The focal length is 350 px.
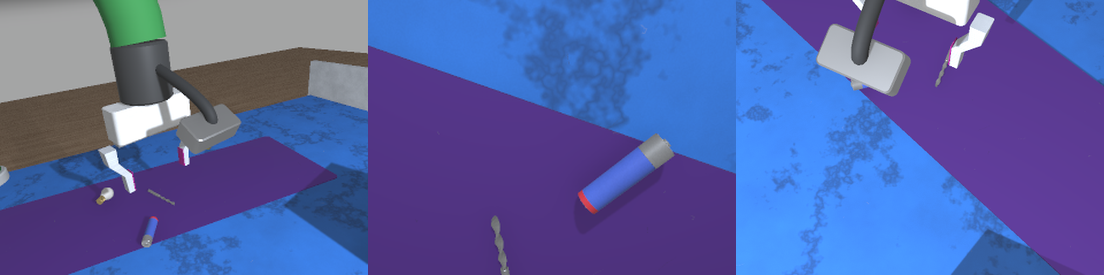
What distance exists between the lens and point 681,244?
0.21 meters

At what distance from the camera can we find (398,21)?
0.16 meters

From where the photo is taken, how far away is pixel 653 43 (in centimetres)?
17.2

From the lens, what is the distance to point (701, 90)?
182 mm

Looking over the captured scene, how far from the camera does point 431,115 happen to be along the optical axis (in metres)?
0.17

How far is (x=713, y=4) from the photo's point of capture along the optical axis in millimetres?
168

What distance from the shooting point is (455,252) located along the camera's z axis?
0.661 feet

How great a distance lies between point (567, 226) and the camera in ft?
0.66

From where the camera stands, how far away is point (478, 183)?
186mm
